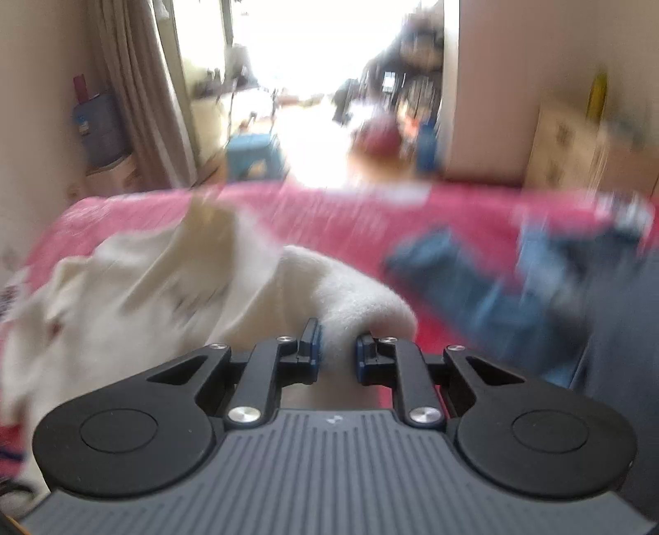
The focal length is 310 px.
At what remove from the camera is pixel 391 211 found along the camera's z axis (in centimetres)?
43.4

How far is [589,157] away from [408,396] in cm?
121.1

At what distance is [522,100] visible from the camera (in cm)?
103.5

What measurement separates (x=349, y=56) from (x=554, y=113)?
2064 mm

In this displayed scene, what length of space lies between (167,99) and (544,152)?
6.061 feet

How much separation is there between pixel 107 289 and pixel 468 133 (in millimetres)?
1409

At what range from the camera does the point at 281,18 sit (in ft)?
7.044

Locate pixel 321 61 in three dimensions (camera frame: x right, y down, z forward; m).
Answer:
(-0.112, -1.863, 2.436)

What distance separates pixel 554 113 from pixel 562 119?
0.071 m

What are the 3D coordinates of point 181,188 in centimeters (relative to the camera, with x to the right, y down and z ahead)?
(-86.9, -41.2, 156.4)

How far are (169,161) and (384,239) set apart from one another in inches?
59.74

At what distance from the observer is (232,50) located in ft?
5.244

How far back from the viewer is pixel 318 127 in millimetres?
2216

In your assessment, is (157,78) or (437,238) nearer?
(437,238)

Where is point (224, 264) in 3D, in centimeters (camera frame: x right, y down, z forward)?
(-13.2, 0.4, 35.5)

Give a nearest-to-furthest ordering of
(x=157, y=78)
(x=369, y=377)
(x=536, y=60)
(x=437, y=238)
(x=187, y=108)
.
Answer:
(x=369, y=377), (x=437, y=238), (x=536, y=60), (x=157, y=78), (x=187, y=108)

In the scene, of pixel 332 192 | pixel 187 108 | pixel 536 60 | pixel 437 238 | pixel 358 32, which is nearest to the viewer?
pixel 437 238

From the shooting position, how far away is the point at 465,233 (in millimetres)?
383

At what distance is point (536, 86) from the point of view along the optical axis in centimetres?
96.9

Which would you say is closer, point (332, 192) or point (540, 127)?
point (332, 192)

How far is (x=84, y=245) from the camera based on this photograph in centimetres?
44.8

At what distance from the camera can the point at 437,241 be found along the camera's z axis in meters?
0.355

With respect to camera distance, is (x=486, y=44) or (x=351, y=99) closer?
(x=486, y=44)
